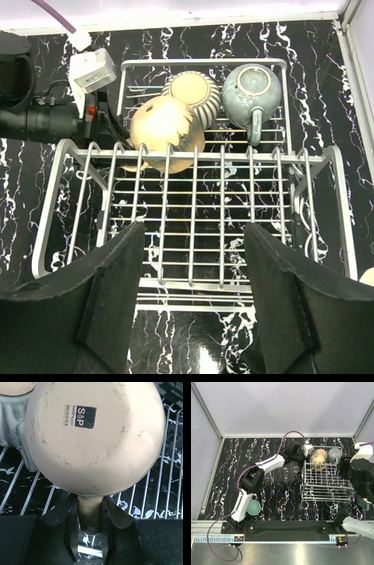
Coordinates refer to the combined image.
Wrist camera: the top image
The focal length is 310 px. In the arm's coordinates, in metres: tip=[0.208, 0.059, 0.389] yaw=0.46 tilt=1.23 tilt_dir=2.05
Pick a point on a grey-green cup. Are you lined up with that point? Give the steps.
Grey-green cup: at (252, 85)
Spot straight below the gripper: (209, 281)
Gap right in the picture ≈ 0.076 m
Gap up in the picture ≈ 0.282 m
Picture right, in the arm's axes = (cos(yaw), sin(yaw)) = (cos(0.46), sin(0.46)) = (0.896, 0.444)
Picture up, in the arm's axes = (-sin(yaw), cos(yaw)) = (-0.444, 0.896)
Move = gap right · picture right + gap up · picture up = 0.076 · (0.896, 0.444) + 0.282 · (-0.444, 0.896) = (-0.057, 0.286) m
New position = tip + move = (0.208, 0.059) + (-0.057, 0.286) = (0.151, 0.345) m
Distance to move = √((-0.057)² + 0.286²) = 0.292 m
Lined up (within 0.02 m)? 0.292 ≥ 0.02, so no
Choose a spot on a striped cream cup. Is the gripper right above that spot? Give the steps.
Striped cream cup: at (192, 90)
Spot straight below the gripper: (209, 281)
Gap right in the picture ≈ -0.018 m
Gap up in the picture ≈ 0.284 m
Picture right, in the arm's axes = (cos(yaw), sin(yaw)) = (cos(0.46), sin(0.46)) = (0.896, 0.444)
Picture up, in the arm's axes = (-sin(yaw), cos(yaw)) = (-0.444, 0.896)
Move = gap right · picture right + gap up · picture up = -0.018 · (0.896, 0.444) + 0.284 · (-0.444, 0.896) = (-0.142, 0.246) m
New position = tip + move = (0.208, 0.059) + (-0.142, 0.246) = (0.066, 0.305) m
Distance to move = √((-0.142)² + 0.246²) = 0.284 m
Lined up (within 0.02 m)? 0.284 ≥ 0.02, so no
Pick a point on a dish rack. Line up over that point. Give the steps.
Dish rack: at (194, 187)
Spot straight below the gripper: (209, 281)
Gap right in the picture ≈ -0.016 m
Gap up in the picture ≈ 0.119 m
Picture right, in the arm's axes = (cos(yaw), sin(yaw)) = (cos(0.46), sin(0.46)) = (0.896, 0.444)
Picture up, in the arm's axes = (-sin(yaw), cos(yaw)) = (-0.444, 0.896)
Move = gap right · picture right + gap up · picture up = -0.016 · (0.896, 0.444) + 0.119 · (-0.444, 0.896) = (-0.067, 0.100) m
New position = tip + move = (0.208, 0.059) + (-0.067, 0.100) = (0.141, 0.159) m
Distance to move = √((-0.067)² + 0.100²) = 0.120 m
Lined up already (within 0.02 m)? 0.120 ≥ 0.02, so no
